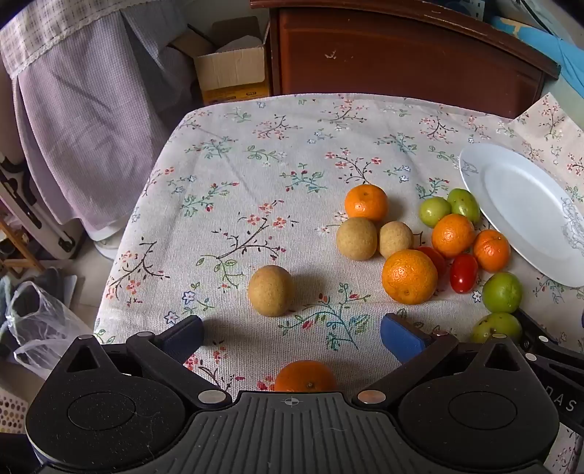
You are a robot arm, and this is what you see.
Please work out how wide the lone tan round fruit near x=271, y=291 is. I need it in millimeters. approx. 25 mm
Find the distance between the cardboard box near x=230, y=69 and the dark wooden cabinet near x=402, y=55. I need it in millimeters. approx. 284 mm
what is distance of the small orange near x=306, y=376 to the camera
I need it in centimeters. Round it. approx. 11 cm
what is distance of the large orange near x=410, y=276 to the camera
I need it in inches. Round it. approx. 6 in
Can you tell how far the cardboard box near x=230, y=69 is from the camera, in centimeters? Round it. approx. 39 cm
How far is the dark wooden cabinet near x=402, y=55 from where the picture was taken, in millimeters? approx. 266 mm
